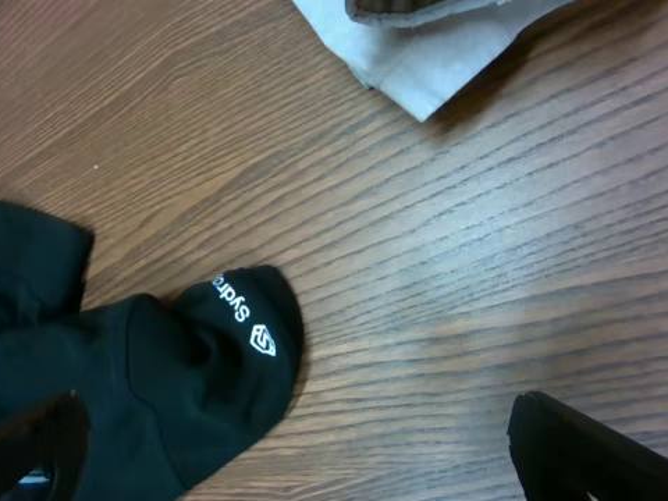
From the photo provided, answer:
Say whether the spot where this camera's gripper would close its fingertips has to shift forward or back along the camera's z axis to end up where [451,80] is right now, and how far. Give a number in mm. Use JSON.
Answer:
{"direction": "forward", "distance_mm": 99}

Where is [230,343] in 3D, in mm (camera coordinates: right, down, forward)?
(-61, 54, 262)

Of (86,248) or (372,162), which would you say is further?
(86,248)

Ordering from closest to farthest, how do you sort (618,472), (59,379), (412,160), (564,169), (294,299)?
1. (618,472)
2. (564,169)
3. (412,160)
4. (294,299)
5. (59,379)

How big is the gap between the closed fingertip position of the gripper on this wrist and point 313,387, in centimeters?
17.1

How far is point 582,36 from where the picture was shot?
218mm

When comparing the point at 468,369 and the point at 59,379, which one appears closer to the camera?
the point at 468,369

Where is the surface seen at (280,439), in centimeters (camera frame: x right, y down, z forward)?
(-3.2, 11.2, 26.6)

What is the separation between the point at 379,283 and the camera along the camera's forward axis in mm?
248

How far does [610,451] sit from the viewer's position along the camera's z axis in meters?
0.069

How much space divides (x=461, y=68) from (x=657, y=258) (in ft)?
0.387

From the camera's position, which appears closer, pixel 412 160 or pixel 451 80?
pixel 451 80

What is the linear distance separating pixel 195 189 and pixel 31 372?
0.178 m

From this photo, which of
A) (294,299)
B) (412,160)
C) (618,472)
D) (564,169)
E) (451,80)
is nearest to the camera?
(618,472)

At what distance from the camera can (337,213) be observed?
0.847ft

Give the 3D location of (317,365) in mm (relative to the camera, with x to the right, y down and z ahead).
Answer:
(-10, 66, 259)

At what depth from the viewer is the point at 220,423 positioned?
251 mm

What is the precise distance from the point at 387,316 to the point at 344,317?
0.97 inches

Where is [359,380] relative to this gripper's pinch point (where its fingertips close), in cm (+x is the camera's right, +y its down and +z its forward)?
(2.2, 3.7, 15.6)

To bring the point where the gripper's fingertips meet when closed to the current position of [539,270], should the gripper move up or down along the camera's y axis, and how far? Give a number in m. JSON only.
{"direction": "up", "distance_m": 0.025}

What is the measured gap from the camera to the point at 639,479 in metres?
0.064

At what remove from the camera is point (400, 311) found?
0.800 ft

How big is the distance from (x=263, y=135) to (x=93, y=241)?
16.0cm

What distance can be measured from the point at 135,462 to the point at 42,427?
234 mm

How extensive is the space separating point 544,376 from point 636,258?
0.217 feet

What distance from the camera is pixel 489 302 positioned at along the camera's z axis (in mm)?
228

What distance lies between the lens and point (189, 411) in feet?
0.824
